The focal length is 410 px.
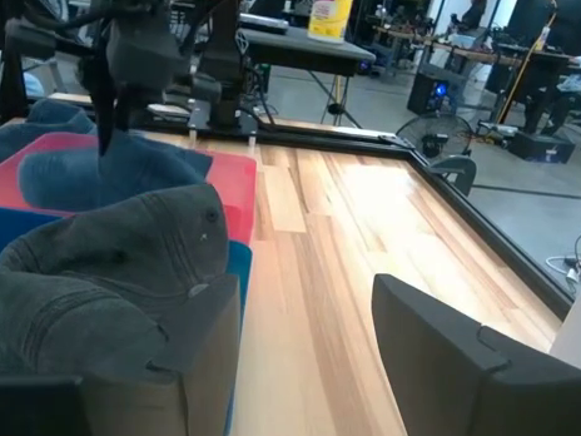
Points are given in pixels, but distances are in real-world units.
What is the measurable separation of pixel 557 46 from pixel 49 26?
486.7 cm

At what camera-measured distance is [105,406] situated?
0.112 feet

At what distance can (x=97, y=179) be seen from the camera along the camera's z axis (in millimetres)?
355

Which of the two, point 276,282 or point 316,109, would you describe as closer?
point 276,282

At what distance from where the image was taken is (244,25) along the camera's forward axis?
1.11 metres

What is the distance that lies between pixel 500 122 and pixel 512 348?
16.421 feet

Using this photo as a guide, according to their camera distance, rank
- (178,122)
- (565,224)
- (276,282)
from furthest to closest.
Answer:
(565,224), (178,122), (276,282)

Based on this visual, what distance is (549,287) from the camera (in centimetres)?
47.1

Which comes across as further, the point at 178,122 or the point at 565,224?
the point at 565,224

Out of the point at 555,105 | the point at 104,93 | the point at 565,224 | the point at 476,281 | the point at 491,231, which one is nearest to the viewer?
the point at 104,93

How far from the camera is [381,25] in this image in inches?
204.58

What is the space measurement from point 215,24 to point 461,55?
4421 millimetres

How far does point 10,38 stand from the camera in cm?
29.1

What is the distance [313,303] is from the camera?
1.333 ft

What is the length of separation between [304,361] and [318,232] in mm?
208

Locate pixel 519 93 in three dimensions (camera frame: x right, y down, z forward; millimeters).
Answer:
(2352, -1285, 4264)

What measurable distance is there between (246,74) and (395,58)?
5.17m

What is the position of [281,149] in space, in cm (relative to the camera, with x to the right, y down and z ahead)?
(-1.9, -12.7, 75.9)

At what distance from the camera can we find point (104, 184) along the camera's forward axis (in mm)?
354

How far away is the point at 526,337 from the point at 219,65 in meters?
0.58

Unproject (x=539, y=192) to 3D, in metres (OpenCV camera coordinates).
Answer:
(2.092, -0.216, 3.489)

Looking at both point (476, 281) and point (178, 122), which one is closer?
point (476, 281)

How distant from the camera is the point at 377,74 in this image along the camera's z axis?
18.146ft
